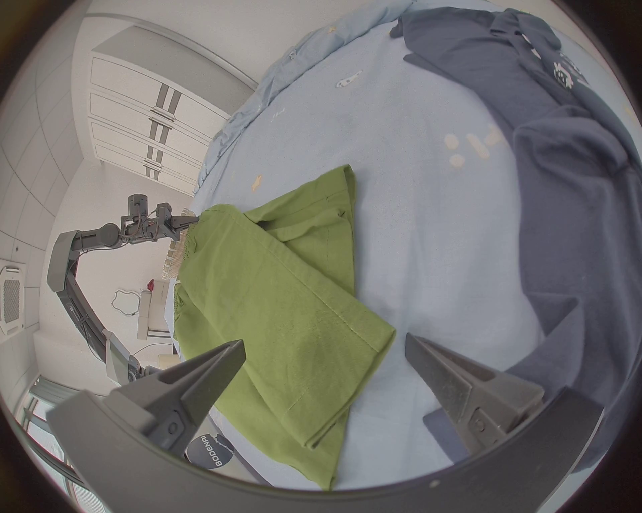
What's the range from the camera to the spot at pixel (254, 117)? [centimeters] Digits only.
53.3

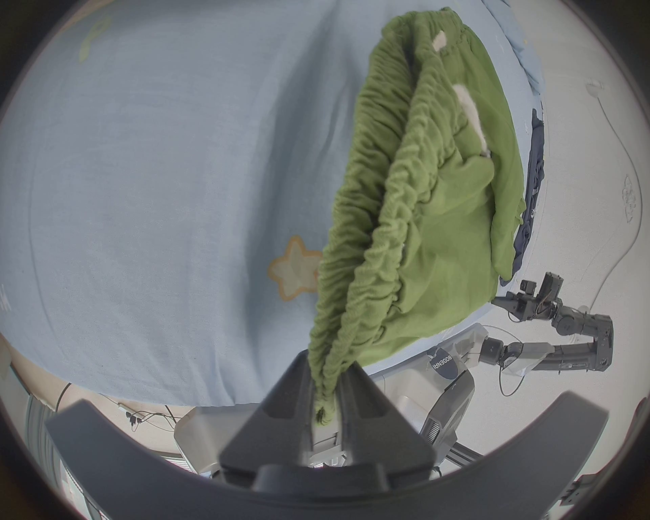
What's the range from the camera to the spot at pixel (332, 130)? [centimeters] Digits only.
8.0

